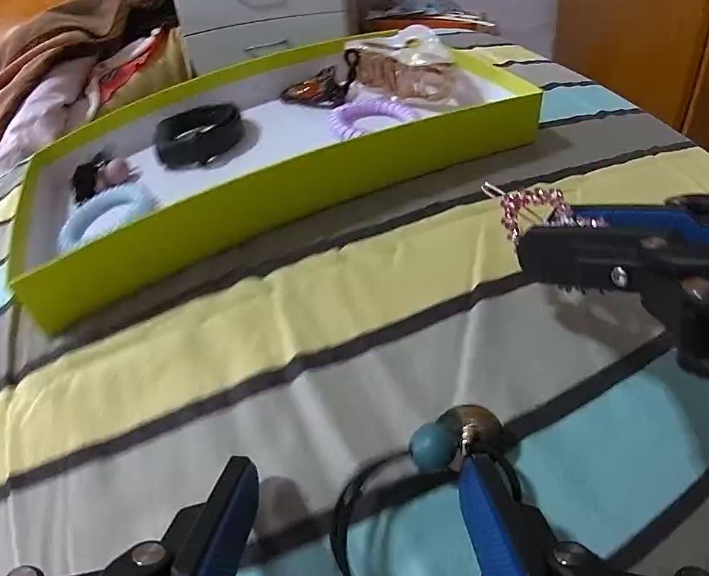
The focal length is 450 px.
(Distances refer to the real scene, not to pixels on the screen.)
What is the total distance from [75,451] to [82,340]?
0.051 meters

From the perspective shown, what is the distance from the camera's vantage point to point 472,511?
0.097 m

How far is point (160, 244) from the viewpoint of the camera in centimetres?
16.9

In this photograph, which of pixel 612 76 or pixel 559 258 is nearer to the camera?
pixel 559 258

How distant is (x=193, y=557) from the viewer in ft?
0.228

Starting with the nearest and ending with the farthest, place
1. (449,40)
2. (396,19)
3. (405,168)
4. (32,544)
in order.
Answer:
(32,544), (405,168), (449,40), (396,19)

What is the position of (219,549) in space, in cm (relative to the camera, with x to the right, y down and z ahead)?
(-2.8, 5.2, 7.7)

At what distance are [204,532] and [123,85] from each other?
958 millimetres

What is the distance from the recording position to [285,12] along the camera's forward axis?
2.836 feet

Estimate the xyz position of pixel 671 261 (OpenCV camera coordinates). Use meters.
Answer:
(0.073, -0.009, 0.087)

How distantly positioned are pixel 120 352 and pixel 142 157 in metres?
0.157

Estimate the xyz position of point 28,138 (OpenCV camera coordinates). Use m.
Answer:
(-0.468, -0.235, 0.509)

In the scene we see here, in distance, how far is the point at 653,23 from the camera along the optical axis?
61.8 cm

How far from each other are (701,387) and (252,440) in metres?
0.160

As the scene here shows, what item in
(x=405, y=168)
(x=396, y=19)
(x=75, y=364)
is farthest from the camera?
(x=396, y=19)

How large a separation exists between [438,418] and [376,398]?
2.1 cm

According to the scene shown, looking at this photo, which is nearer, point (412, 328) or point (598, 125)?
point (412, 328)

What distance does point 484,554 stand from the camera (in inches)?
3.26

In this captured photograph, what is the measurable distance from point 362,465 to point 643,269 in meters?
0.094

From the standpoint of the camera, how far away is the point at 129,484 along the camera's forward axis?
120 millimetres

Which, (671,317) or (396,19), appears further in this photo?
(396,19)

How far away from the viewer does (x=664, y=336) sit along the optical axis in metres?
0.145

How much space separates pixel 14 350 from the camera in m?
0.162
